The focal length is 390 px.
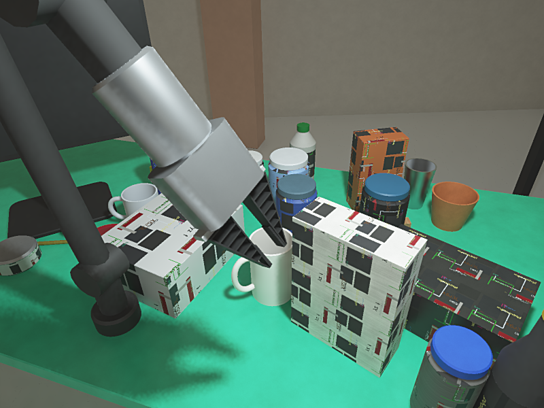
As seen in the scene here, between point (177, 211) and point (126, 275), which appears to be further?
point (177, 211)

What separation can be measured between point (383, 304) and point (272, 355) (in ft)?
0.651

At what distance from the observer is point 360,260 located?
18.25 inches

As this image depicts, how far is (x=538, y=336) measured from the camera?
14.43 inches

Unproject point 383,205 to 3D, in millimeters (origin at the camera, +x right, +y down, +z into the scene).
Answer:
(197, 3, 684)

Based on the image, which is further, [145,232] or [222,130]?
[145,232]

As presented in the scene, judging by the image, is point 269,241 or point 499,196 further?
point 499,196

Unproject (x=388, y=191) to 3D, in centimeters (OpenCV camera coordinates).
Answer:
(20.6, -2.2, 68.3)

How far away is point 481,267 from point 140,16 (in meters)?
0.775

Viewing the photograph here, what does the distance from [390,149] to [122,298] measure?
22.41 inches

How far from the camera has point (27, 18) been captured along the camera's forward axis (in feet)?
0.804

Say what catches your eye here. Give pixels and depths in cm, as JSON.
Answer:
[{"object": "jar", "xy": [452, 370], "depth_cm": 41.2}, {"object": "box", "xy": [166, 256], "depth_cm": 62.5}]

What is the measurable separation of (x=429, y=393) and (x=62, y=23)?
0.508m

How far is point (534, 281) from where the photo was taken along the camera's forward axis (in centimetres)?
57.4

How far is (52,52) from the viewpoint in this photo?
73.4cm

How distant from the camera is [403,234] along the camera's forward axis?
0.472 m

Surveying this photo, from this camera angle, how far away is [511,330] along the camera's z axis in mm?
504

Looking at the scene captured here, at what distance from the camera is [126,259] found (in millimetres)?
581
